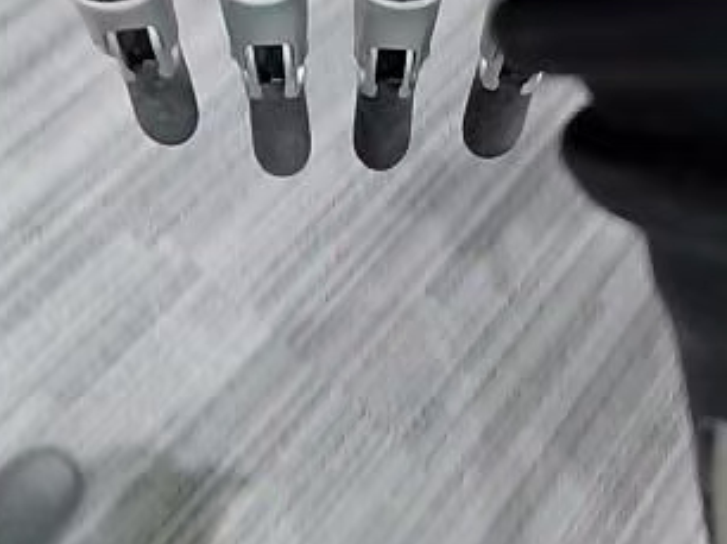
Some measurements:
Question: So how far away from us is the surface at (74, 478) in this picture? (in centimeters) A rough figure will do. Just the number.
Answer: 52

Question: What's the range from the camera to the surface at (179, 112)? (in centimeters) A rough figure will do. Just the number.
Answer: 16

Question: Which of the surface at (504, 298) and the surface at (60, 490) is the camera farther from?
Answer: surface at (504, 298)

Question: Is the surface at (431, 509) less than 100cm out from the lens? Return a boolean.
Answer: true

